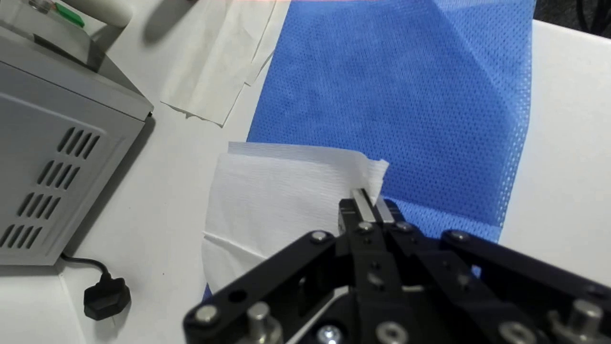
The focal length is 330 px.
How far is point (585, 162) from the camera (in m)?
0.216
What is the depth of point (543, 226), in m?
0.218
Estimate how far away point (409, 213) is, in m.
0.274
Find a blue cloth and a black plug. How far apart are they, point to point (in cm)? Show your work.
Blue cloth: at (382, 86), depth ≈ 30.8 cm
Black plug: at (107, 296), depth ≈ 39.1 cm
Gap across the image ≈ 38.4 cm
Depth gap = 39.1 - 30.8 = 8.3 cm
Total distance = √(gap across the image² + depth gap²) = √(38.4² + 8.3²) = 39.3 cm
